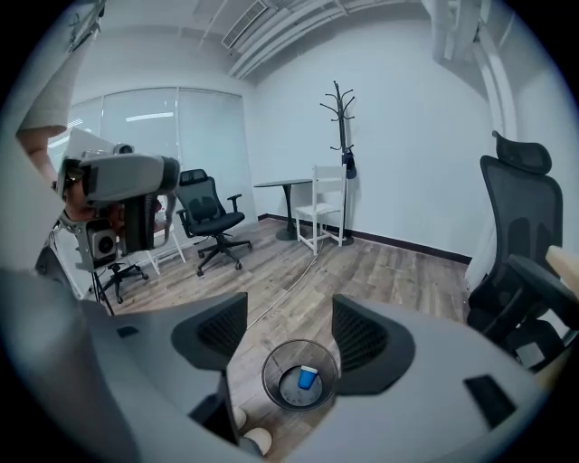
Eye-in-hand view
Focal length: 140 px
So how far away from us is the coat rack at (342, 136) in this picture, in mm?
1144 mm.
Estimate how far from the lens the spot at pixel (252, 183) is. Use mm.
2546 mm.
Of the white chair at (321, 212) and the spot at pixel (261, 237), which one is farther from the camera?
The spot at pixel (261, 237).
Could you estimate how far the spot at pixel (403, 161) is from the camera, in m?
0.99 m.
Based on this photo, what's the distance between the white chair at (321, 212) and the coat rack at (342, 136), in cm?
80 cm.
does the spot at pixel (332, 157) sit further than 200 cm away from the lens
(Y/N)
N.
